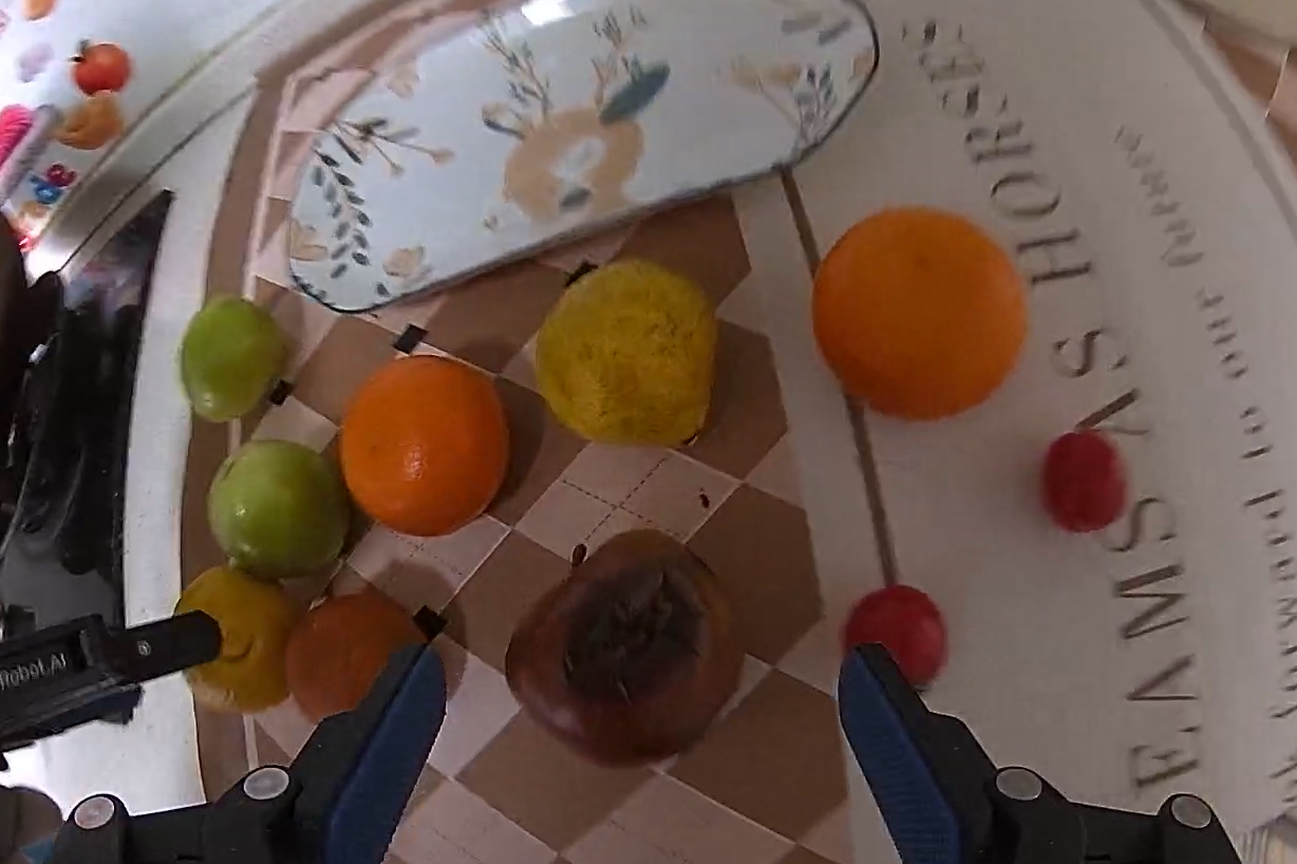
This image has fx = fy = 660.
Input: Name the smaller of the two real objects: the dark brown fruit @ 623,660 or the small red fruit @ 1081,465.
Output: small red fruit
Input: So the gripper opens to 2.2 centimetres. Is the yellow fruit @ 623,360 narrow enough for it?
Output: No
Input: which direction does the small red fruit @ 1081,465 need to be dragged to reach the dark brown fruit @ 623,660, right or left?
Output: left
